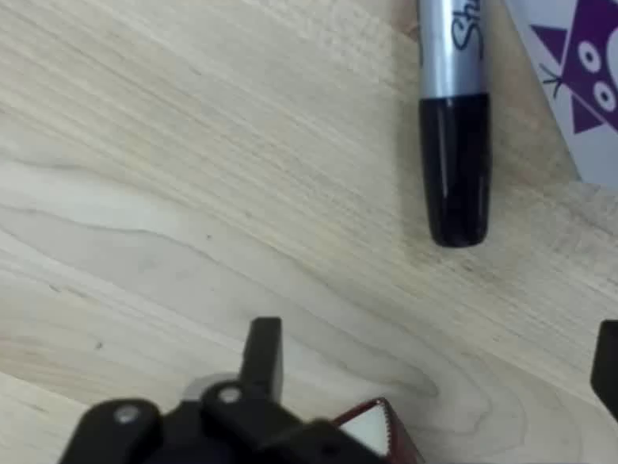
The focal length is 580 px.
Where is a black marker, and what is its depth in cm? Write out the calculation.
Pixel: (452, 51)
Opposite edges: (420, 120), (488, 118)
Span in the image = sqrt((488 - 420)^2 + (120 - 118)^2) = 68 px
Real span ≈ 2.1 cm
Distance from the camera = focal length * real span / span in the image = 580 * 2.1 / 68 = 17.9 cm
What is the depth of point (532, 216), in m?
0.217
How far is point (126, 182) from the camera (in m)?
0.193
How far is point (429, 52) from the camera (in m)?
0.179
